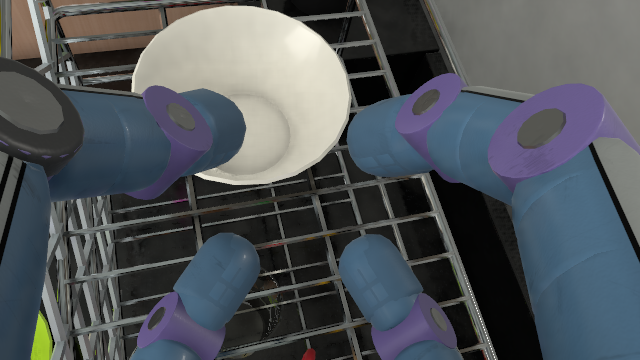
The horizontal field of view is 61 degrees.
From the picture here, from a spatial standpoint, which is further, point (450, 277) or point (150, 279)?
point (450, 277)

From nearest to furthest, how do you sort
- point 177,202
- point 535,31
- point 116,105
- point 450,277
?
point 116,105, point 535,31, point 177,202, point 450,277

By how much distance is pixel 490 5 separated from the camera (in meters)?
0.516

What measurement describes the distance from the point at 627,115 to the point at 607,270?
14.42 inches

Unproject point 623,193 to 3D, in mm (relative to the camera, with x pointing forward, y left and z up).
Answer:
(73, -41, -2)

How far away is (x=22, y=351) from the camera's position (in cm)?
6.4

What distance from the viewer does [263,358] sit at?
538mm

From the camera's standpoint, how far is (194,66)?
0.354 meters

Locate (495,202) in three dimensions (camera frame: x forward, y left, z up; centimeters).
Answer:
(54.0, -17.6, -2.3)

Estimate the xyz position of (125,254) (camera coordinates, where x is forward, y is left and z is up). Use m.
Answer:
(0.565, 0.204, -0.078)

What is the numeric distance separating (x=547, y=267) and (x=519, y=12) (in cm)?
45.7

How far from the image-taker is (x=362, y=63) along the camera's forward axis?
0.607 meters

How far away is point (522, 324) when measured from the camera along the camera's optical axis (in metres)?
0.510

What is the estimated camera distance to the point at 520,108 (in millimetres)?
101

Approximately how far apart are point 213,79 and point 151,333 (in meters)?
0.235

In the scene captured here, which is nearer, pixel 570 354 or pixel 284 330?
pixel 570 354

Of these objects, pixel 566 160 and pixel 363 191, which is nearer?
pixel 566 160

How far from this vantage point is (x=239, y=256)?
0.173m

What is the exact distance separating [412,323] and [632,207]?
0.104 metres

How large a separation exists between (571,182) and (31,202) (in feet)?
0.255

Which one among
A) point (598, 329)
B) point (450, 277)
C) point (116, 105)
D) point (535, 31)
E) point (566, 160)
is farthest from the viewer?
point (450, 277)

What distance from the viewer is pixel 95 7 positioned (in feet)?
1.322

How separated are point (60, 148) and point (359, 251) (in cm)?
10.8
